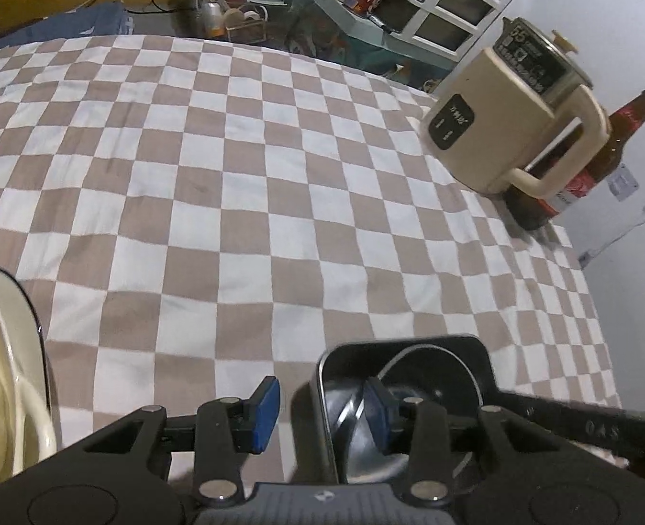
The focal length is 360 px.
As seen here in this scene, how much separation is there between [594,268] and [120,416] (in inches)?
29.39

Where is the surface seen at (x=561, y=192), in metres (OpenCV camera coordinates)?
(0.293, -0.095, 0.368)

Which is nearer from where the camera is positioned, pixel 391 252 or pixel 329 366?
pixel 329 366

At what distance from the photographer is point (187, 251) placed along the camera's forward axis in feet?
0.786

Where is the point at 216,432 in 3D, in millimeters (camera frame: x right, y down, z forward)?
(-27, 41, 79)

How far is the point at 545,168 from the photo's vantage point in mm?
367

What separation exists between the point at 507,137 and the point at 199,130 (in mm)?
326

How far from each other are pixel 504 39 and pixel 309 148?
0.262 meters

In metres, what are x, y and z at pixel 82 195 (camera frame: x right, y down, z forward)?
(-0.182, -0.057, 0.227)

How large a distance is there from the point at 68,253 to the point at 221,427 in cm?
19.9

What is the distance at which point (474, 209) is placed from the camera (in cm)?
40.1

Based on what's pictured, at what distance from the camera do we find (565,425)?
14.2 cm

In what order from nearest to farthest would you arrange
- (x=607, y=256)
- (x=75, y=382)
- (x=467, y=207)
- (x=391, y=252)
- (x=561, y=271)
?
(x=75, y=382), (x=391, y=252), (x=467, y=207), (x=561, y=271), (x=607, y=256)

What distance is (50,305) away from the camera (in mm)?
182

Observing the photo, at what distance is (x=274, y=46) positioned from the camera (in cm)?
77.3

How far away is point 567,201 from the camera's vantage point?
380mm

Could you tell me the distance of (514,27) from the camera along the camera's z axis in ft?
0.977

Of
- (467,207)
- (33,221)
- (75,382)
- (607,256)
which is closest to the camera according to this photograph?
(75,382)

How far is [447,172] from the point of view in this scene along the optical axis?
41.4cm

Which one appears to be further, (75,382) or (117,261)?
(117,261)

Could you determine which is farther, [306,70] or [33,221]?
[306,70]

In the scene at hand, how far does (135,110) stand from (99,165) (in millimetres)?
77

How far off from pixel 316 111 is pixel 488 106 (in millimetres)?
195
